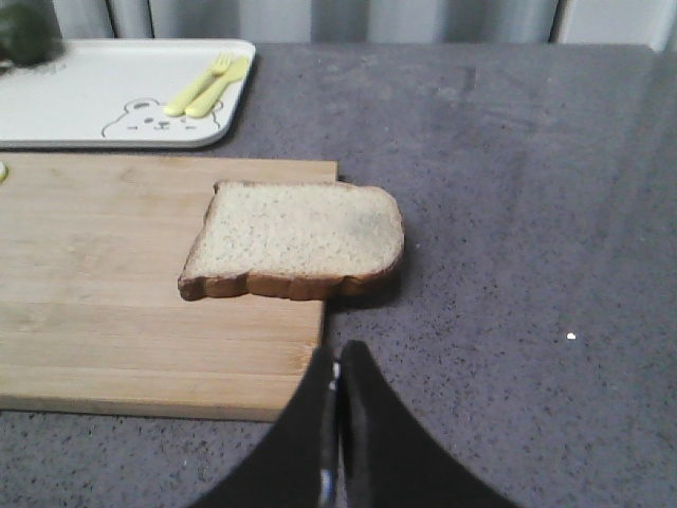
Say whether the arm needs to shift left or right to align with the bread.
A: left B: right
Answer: A
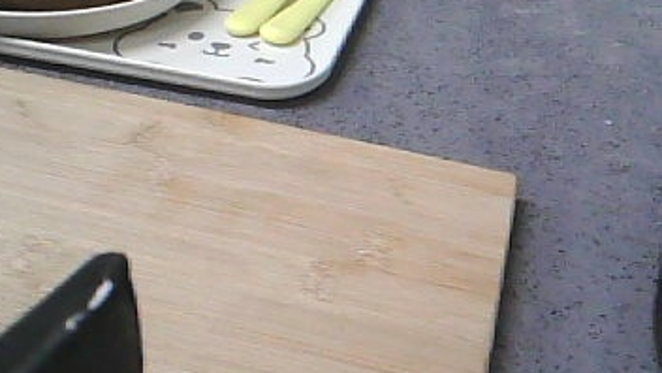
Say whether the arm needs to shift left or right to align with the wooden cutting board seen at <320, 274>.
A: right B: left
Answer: B
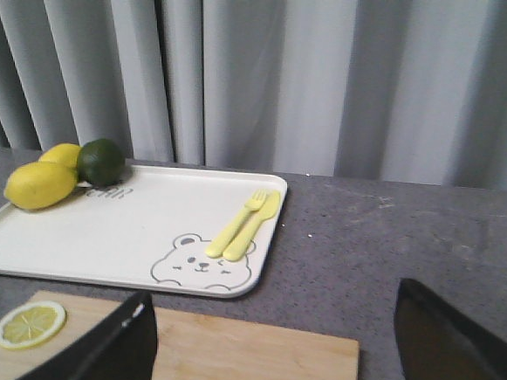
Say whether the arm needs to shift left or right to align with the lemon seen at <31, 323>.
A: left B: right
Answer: A
